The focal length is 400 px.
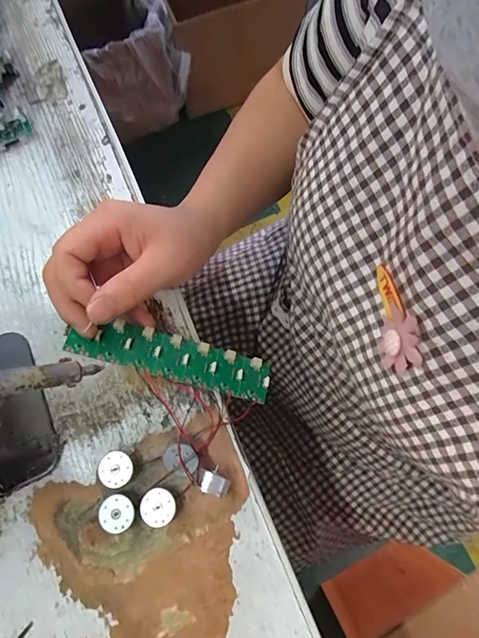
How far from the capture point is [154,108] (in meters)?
1.098

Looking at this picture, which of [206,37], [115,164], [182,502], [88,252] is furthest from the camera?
[206,37]

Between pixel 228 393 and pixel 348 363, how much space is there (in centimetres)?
8.4

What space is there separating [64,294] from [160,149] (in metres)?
1.079

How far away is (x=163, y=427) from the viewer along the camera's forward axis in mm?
286

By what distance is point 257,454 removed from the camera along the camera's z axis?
47.0 centimetres

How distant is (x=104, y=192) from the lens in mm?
347

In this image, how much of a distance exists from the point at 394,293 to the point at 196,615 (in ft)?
0.762

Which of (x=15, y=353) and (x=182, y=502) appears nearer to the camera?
(x=182, y=502)

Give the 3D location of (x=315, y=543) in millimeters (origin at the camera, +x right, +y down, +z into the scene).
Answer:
(84, 249, 445)

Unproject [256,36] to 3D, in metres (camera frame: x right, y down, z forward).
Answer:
(0.051, -0.837, 1.184)

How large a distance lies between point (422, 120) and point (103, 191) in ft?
0.839

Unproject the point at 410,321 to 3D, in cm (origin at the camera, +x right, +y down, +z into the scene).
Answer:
(9.2, 0.2, 21.5)

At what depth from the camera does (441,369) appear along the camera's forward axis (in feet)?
0.692

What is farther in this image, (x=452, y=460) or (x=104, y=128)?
(x=104, y=128)

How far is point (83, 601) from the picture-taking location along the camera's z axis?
0.827 feet

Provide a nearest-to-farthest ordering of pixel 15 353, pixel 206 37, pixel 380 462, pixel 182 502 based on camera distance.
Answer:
pixel 182 502
pixel 15 353
pixel 380 462
pixel 206 37

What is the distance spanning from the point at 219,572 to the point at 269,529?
0.135 feet

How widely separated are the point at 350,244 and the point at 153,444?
0.626ft

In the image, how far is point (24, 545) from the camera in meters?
0.261

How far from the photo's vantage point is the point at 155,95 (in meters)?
1.075

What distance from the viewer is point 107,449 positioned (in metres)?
0.281

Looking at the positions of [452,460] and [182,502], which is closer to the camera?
[452,460]
